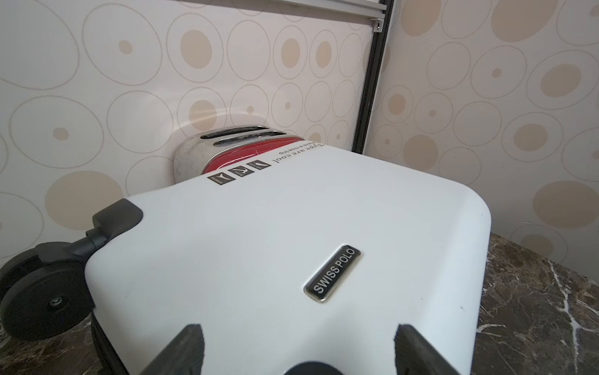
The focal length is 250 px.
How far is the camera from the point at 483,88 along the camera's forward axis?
0.615 m

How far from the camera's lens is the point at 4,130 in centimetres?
34.0

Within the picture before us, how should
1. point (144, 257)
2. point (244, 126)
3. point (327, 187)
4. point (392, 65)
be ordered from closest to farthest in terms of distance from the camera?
1. point (144, 257)
2. point (327, 187)
3. point (244, 126)
4. point (392, 65)

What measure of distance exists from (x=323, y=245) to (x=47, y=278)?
0.650ft

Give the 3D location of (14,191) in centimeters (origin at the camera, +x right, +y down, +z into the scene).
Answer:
(-42.3, 0.7, 36.7)

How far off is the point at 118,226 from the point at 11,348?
0.305 meters

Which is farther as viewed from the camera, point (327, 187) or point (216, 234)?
point (327, 187)

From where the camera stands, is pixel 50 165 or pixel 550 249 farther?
pixel 550 249

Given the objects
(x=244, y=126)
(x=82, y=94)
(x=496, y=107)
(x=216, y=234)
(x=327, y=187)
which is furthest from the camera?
(x=496, y=107)

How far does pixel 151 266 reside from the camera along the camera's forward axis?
16.3cm

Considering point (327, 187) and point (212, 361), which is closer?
point (212, 361)

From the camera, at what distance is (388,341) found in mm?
129

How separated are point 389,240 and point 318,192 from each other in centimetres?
8.6

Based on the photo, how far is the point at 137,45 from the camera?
1.323ft

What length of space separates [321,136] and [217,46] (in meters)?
0.386

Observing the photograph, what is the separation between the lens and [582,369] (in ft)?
1.139

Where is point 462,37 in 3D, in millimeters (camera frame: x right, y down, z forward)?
(401, -342, 621)

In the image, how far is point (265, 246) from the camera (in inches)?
7.21

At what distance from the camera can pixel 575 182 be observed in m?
0.535

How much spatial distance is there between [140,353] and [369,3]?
0.792 metres

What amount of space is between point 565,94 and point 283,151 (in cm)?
60.7

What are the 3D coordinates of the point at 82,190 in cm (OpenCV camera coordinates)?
(-37.1, 0.5, 42.4)

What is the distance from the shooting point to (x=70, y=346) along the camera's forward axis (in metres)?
0.322
